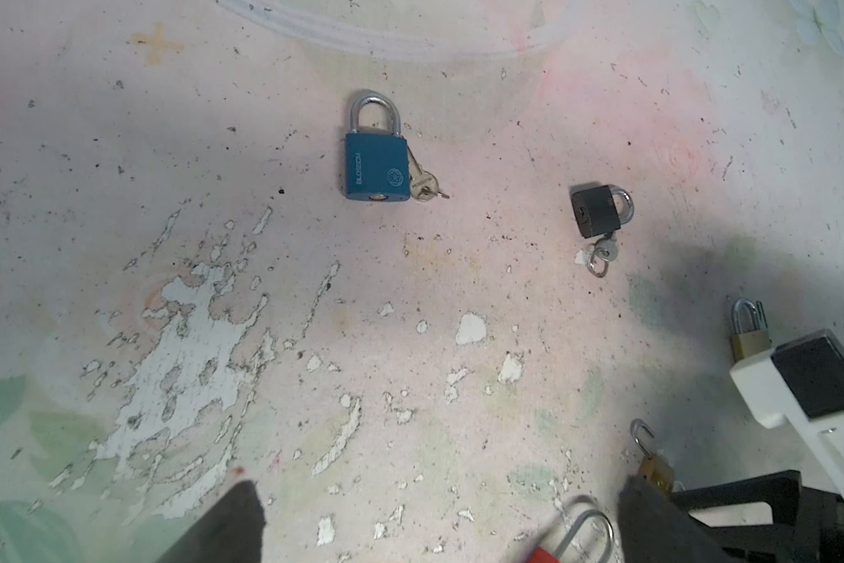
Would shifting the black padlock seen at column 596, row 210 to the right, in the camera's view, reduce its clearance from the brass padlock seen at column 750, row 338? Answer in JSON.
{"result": "yes"}
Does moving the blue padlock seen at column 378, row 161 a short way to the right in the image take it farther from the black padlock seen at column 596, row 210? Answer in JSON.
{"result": "no"}
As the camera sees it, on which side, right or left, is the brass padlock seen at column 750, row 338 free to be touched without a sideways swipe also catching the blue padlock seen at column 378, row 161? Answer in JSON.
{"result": "right"}
